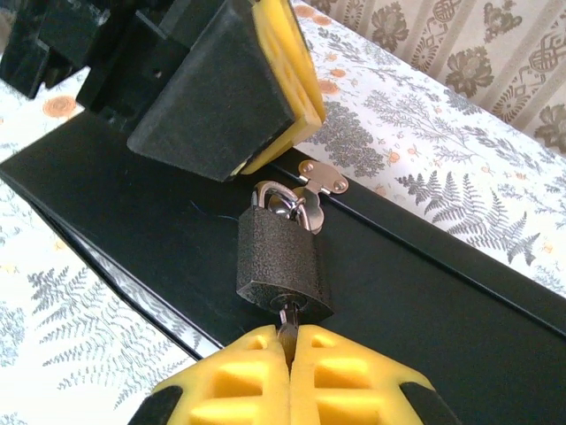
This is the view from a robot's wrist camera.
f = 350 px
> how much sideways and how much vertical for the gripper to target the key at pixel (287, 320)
left 0.0 inches and up 0.2 inches
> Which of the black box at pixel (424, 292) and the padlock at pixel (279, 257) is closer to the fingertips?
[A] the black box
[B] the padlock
B
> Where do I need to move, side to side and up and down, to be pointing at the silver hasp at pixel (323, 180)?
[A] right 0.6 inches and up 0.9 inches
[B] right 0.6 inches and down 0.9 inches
A
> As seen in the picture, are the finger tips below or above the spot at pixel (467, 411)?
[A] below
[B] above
B
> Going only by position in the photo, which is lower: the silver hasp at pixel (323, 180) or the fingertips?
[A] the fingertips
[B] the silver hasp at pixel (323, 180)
A
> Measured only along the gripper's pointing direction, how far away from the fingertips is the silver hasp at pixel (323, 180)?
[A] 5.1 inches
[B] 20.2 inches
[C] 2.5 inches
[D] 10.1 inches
C
